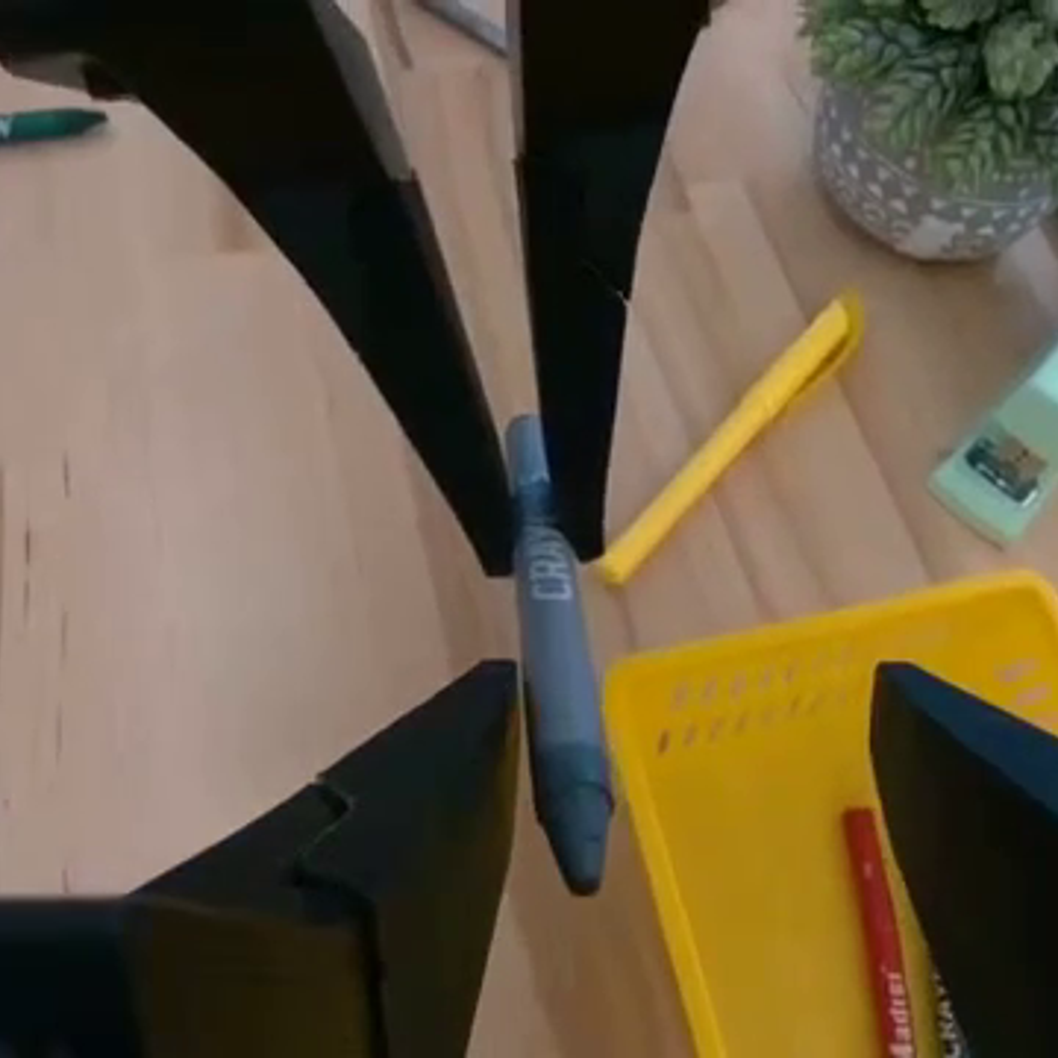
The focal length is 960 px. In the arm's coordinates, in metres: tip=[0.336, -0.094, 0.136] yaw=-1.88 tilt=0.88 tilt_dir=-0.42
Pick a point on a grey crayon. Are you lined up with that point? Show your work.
Grey crayon: pixel (574, 803)
Going straight down, the gripper lands at: (579, 896)
Error right in the image ≈ -0.016 m
Error up in the image ≈ -0.016 m, after correcting for the viewing angle (in raw pixels, the point is above the landing spot)
Image right, in the arm's axes = (cos(yaw), sin(yaw)) = (cos(-1.88), sin(-1.88)) = (-0.304, -0.953)
Image up, in the arm's axes = (-sin(yaw), cos(yaw)) = (0.953, -0.304)
Move = error right × image right + error up × image up = -0.016 × (-0.304, -0.953) + (-0.016) × (0.953, -0.304) = (-0.010, 0.020) m
New position = tip + move = (0.336, -0.094) + (-0.010, 0.020) = (0.326, -0.074) m
Distance to move = √((-0.010)² + 0.020²) = 0.022 m
Lined up (within 0.02 m)? 0.022 ≥ 0.02, so no
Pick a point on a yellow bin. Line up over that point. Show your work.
Yellow bin: pixel (736, 715)
Going straight down, the gripper lands at: (579, 896)
Error right in the image ≈ 0.037 m
Error up in the image ≈ 0.040 m
Image right, in the arm's axes = (cos(yaw), sin(yaw)) = (cos(-1.88), sin(-1.88)) = (-0.304, -0.953)
Image up, in the arm's axes = (-sin(yaw), cos(yaw)) = (0.953, -0.304)
Move = error right × image right + error up × image up = 0.037 × (-0.304, -0.953) + 0.040 × (0.953, -0.304) = (0.027, -0.047) m
New position = tip + move = (0.336, -0.094) + (0.027, -0.047) = (0.363, -0.141) m
Distance to move = √(0.027² + (-0.047)²) = 0.054 m
Lined up before moving (within 0.02 m)? 0.054 ≥ 0.02, so no
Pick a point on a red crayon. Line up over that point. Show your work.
Red crayon: pixel (889, 1018)
Going straight down, the gripper lands at: (579, 896)
Error right in the image ≈ 0.074 m
Error up in the image ≈ -0.027 m
Image right, in the arm's axes = (cos(yaw), sin(yaw)) = (cos(-1.88), sin(-1.88)) = (-0.304, -0.953)
Image up, in the arm's axes = (-sin(yaw), cos(yaw)) = (0.953, -0.304)
Move = error right × image right + error up × image up = 0.074 × (-0.304, -0.953) + (-0.027) × (0.953, -0.304) = (-0.048, -0.062) m
New position = tip + move = (0.336, -0.094) + (-0.048, -0.062) = (0.288, -0.156) m
Distance to move = √((-0.048)² + (-0.062)²) = 0.078 m
Lined up before moving (within 0.02 m)? 0.078 ≥ 0.02, so no
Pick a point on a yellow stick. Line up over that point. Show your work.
Yellow stick: pixel (809, 362)
Going straight down, the gripper lands at: (579, 896)
Error right in the image ≈ 0.069 m
Error up in the image ≈ 0.162 m
Image right, in the arm's axes = (cos(yaw), sin(yaw)) = (cos(-1.88), sin(-1.88)) = (-0.304, -0.953)
Image up, in the arm's axes = (-sin(yaw), cos(yaw)) = (0.953, -0.304)
Move = error right × image right + error up × image up = 0.069 × (-0.304, -0.953) + 0.162 × (0.953, -0.304) = (0.133, -0.115) m
New position = tip + move = (0.336, -0.094) + (0.133, -0.115) = (0.469, -0.209) m
Distance to move = √(0.133² + (-0.115)²) = 0.176 m
Lined up before moving (within 0.02 m)? 0.176 ≥ 0.02, so no
